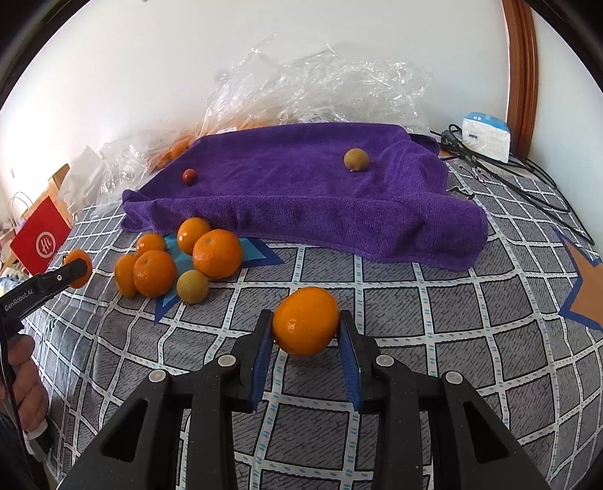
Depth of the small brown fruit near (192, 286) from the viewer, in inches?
5.9 inches.

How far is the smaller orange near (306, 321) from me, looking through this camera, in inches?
I'd estimate 3.8 inches.

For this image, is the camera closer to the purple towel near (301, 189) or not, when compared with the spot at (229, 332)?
No

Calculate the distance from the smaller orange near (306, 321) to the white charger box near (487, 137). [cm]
approx 39.6 centimetres

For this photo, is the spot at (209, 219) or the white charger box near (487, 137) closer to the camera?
That's the spot at (209, 219).

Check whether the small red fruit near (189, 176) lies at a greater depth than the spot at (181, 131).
No

